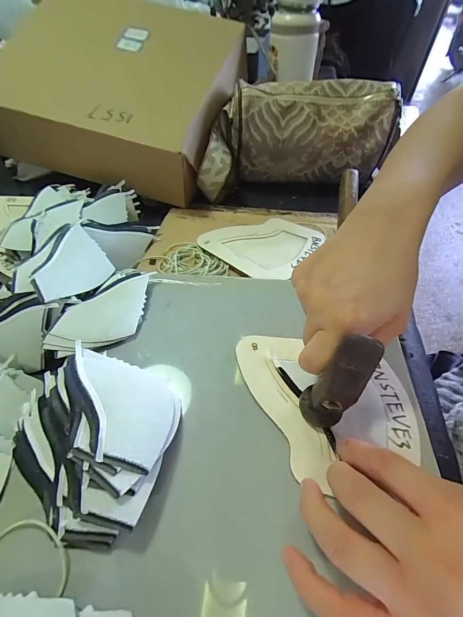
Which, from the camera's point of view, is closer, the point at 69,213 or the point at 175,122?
the point at 69,213

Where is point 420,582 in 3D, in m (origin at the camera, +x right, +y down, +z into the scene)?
(0.079, 0.114, 0.125)

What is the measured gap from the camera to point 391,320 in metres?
0.193

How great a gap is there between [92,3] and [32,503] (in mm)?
816

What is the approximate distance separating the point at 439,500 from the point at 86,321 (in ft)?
0.892

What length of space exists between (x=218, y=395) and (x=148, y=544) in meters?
0.100

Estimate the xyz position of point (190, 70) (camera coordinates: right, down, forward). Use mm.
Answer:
(-85, -498, 628)

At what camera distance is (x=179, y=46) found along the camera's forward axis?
553 millimetres

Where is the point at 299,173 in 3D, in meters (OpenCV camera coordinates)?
(0.108, -0.214, 0.477)

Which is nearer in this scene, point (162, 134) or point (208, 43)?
point (208, 43)

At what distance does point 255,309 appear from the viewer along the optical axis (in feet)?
0.944

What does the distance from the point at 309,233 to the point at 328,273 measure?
0.202 meters

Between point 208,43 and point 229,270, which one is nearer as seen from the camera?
point 229,270

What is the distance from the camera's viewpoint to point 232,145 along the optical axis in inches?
18.08

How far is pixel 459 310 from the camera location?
1271 mm

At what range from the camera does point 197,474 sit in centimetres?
20.2

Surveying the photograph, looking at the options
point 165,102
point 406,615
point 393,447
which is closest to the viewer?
point 406,615

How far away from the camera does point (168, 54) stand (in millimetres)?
583

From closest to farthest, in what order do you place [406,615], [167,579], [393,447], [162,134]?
[406,615] → [167,579] → [393,447] → [162,134]

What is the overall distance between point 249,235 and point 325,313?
0.220 metres

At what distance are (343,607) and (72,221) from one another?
38.3 centimetres

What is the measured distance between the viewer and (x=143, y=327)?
0.907 ft

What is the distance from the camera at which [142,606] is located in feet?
0.532
